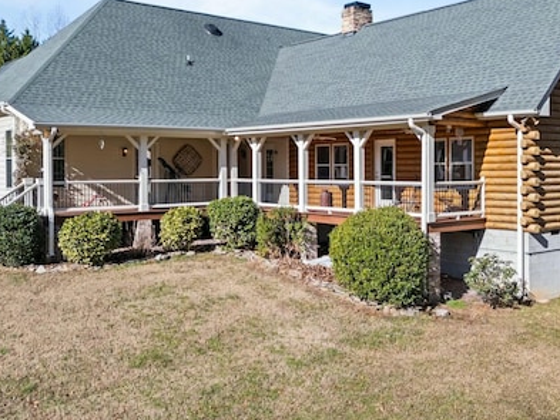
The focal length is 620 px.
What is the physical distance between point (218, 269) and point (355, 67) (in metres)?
7.88

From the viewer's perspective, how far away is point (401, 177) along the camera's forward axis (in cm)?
1602

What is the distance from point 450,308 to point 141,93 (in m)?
11.3

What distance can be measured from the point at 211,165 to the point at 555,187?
11421 millimetres

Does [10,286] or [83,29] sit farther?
[83,29]

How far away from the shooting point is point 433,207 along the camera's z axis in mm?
13336

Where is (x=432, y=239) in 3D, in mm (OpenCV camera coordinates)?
(3196, 628, 12797)

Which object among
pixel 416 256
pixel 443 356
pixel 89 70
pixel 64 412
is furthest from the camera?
pixel 89 70

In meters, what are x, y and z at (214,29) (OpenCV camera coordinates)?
(-2.39, -6.72, 23.31)

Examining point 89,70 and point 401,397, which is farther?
point 89,70

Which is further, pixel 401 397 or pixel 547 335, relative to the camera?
pixel 547 335

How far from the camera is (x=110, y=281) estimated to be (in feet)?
46.1

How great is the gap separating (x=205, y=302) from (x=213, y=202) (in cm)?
576

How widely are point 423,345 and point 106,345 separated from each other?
16.7ft

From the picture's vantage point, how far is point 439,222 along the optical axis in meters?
13.0

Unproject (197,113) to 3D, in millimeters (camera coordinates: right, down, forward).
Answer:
(-2448, -2919, 19010)

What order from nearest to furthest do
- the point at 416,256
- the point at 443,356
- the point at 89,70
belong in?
the point at 443,356
the point at 416,256
the point at 89,70

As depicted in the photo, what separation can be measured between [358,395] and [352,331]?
272 centimetres

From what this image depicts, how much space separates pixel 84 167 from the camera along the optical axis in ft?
62.2

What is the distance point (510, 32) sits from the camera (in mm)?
14989

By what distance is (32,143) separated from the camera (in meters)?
17.8

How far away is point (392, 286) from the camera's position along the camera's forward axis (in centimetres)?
1192

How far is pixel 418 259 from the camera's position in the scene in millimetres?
11894
